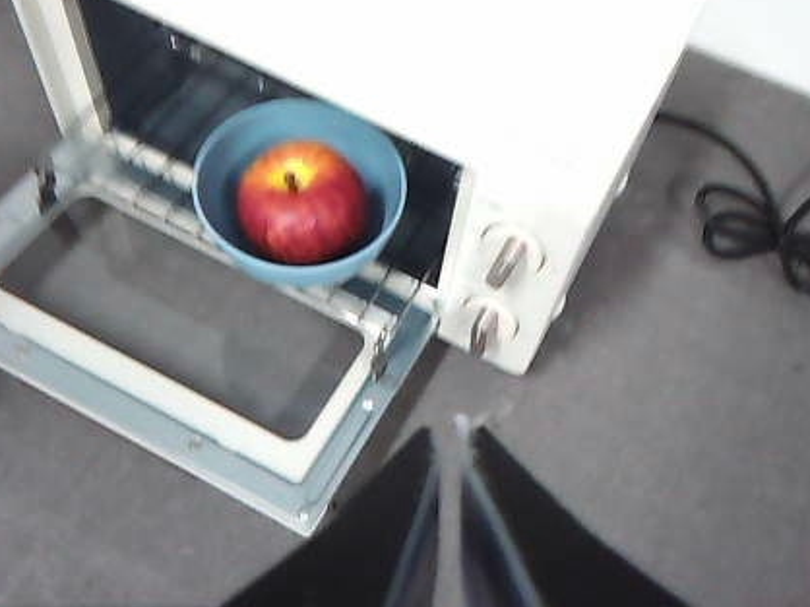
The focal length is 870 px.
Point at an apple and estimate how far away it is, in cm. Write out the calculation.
Location: (301, 202)
Edges: (237, 201), (367, 201)
Size in the image = 367 − 237 = 130 px
True size ≈ 7.2 cm
Distance from the camera = focal length × true size ÷ size in the image = 870 × 7.2 ÷ 130 = 48.2 cm
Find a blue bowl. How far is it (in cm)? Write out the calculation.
Location: (268, 125)
Edges: (194, 192), (405, 192)
Size in the image = 405 − 194 = 211 px
True size ≈ 11.8 cm
Distance from the camera = focal length × true size ÷ size in the image = 870 × 11.8 ÷ 211 = 48.7 cm
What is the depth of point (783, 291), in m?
0.68
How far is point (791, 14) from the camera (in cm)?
74.1
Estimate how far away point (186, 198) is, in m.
0.60
